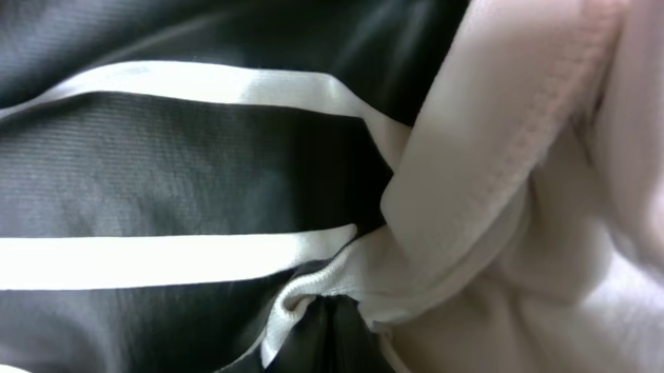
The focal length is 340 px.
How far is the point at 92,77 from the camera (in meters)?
0.100

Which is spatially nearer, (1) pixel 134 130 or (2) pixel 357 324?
(2) pixel 357 324

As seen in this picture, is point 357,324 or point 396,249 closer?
point 357,324

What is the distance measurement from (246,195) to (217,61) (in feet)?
0.144

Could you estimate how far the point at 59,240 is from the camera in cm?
10.3

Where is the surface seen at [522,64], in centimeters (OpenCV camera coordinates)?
(6.1, -3.9, 10.9)

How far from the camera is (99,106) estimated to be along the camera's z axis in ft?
0.324

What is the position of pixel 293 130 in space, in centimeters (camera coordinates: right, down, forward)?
(-1.3, -1.9, 11.7)

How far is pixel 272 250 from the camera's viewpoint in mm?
118

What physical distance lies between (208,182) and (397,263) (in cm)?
7.3

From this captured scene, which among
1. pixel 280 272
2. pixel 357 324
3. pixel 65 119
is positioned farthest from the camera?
pixel 280 272

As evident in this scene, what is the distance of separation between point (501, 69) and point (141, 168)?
116mm

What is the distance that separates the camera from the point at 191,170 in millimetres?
106

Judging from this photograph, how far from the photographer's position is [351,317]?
0.076 m

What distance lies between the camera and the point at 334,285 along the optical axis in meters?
0.121

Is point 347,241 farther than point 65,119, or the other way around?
point 347,241

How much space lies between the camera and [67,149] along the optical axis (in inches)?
3.84

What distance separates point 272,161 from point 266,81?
2.7cm

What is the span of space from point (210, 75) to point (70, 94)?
40mm

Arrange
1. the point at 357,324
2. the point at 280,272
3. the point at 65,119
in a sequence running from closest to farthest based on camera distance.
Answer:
the point at 357,324 → the point at 65,119 → the point at 280,272

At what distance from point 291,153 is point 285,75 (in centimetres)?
2.6

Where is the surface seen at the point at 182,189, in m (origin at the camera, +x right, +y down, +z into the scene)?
(-0.046, 0.001, 0.106)

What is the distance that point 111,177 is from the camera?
10.1 cm
